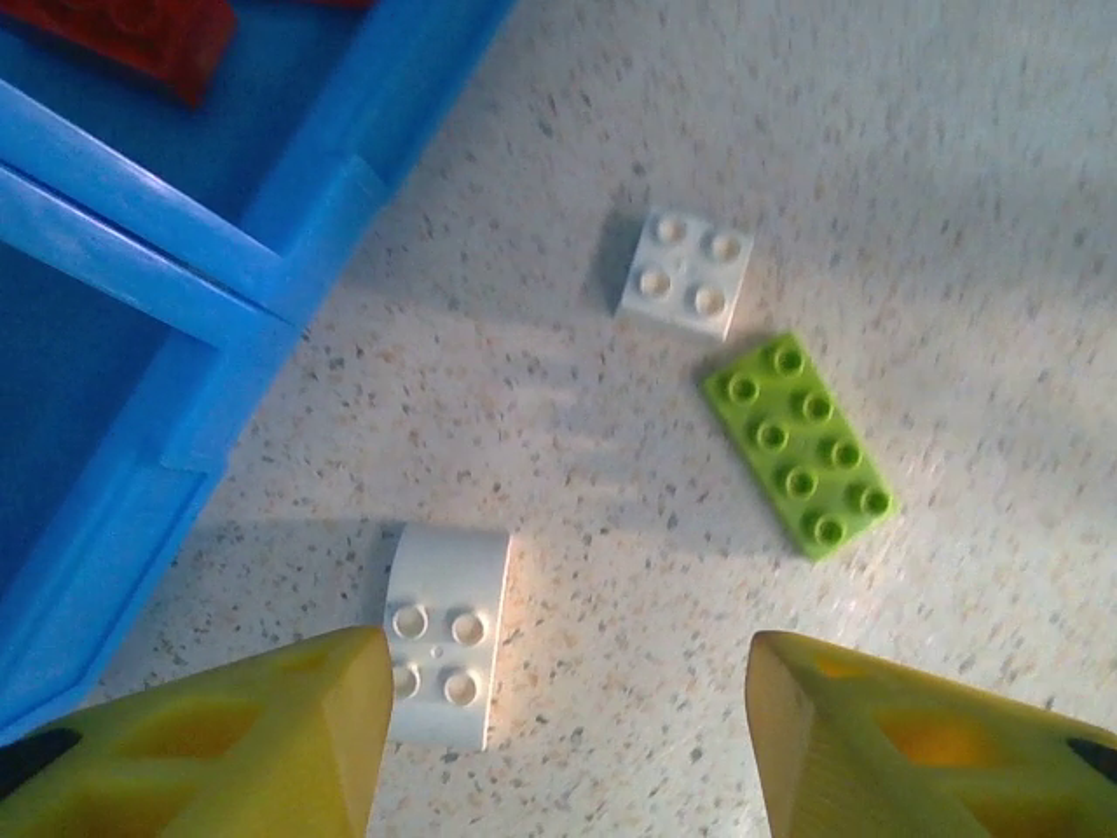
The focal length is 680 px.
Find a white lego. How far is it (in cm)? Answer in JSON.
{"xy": [447, 571], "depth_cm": 18.9}
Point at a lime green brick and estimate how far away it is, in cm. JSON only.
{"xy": [786, 423], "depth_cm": 20.1}
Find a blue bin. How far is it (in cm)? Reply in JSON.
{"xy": [177, 240], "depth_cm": 13.3}
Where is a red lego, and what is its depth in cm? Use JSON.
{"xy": [171, 42], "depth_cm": 18.6}
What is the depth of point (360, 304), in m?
0.209
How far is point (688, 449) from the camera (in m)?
0.210
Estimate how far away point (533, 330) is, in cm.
21.0
